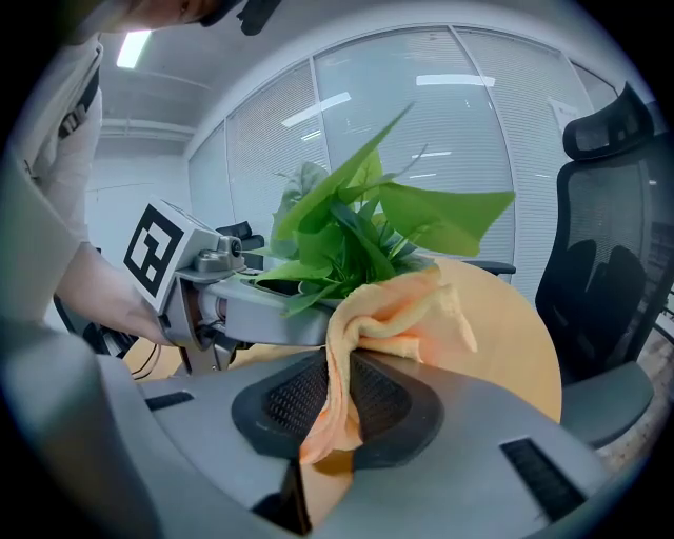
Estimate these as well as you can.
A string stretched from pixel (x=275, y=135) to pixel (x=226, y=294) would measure 1493 mm.
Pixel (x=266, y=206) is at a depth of 1225 mm.
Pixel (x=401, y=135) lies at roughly 736 mm from the camera.
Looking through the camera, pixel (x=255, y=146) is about 1113 mm away.
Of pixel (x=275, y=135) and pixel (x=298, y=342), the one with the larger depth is pixel (x=275, y=135).
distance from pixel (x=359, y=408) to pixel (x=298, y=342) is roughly 60 mm
